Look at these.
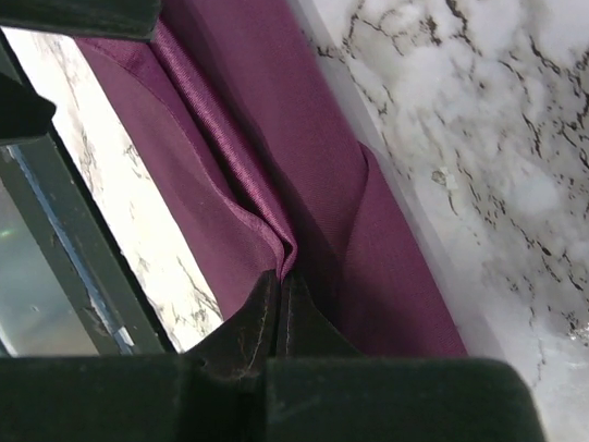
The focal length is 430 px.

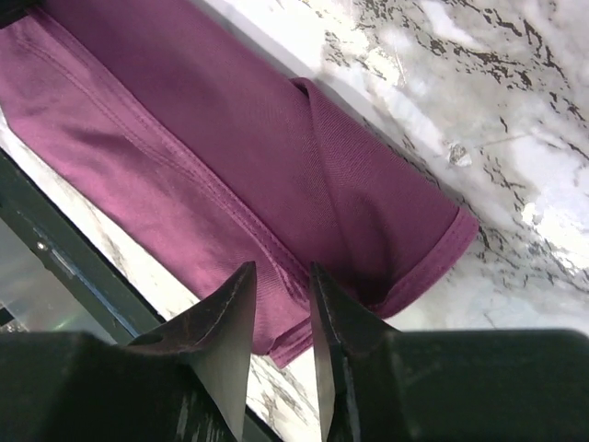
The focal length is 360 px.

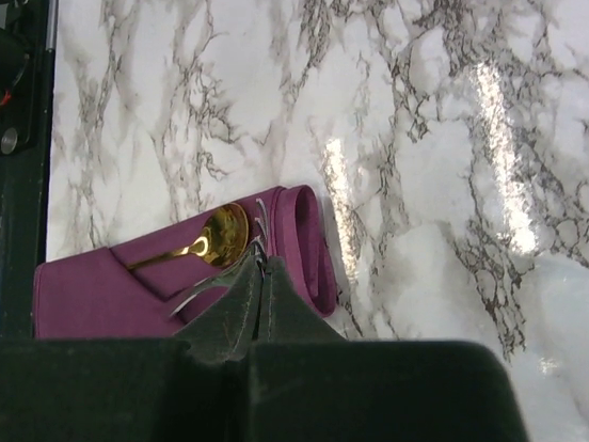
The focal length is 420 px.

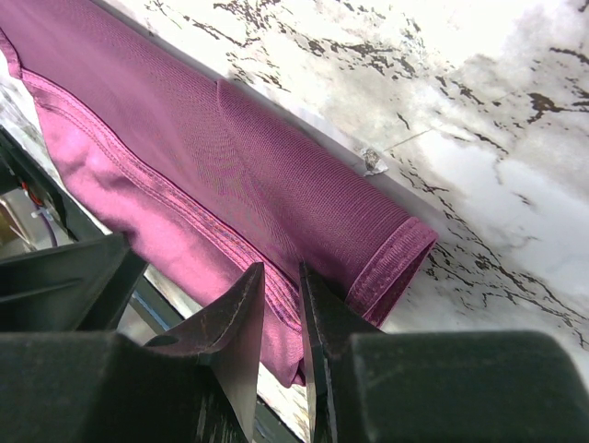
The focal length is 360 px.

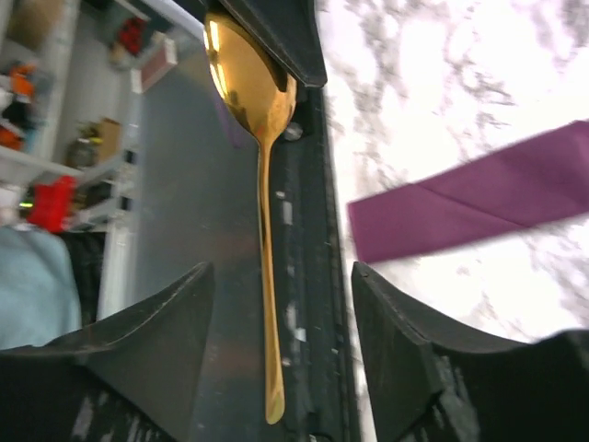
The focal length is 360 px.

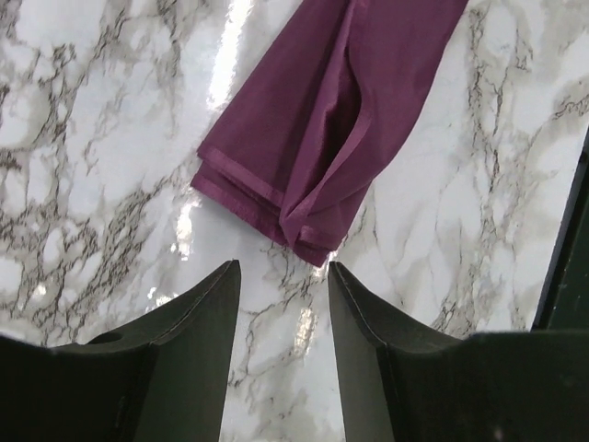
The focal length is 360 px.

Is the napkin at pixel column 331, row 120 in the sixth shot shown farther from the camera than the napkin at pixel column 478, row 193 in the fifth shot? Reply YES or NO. NO
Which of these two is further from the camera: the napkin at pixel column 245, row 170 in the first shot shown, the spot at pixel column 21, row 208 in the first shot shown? the spot at pixel column 21, row 208 in the first shot shown
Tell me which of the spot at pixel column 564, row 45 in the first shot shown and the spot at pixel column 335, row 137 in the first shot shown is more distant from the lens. the spot at pixel column 335, row 137 in the first shot shown
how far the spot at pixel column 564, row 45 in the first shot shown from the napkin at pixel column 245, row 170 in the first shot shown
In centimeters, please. 9.3cm
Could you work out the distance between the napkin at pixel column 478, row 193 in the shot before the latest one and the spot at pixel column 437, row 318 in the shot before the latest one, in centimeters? 33.0cm
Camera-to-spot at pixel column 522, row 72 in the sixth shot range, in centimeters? 25.5cm
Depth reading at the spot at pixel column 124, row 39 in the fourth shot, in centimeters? 14.0cm
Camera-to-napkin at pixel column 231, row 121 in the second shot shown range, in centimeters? 14.9cm
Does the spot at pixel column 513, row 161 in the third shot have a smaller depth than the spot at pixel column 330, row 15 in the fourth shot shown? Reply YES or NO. NO
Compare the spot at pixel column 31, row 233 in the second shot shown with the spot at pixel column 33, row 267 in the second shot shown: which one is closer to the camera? the spot at pixel column 31, row 233 in the second shot shown
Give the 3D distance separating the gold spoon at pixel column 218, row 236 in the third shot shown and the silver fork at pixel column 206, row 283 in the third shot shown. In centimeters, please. 3.4cm
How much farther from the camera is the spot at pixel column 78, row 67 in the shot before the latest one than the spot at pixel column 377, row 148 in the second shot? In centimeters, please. 230.1cm
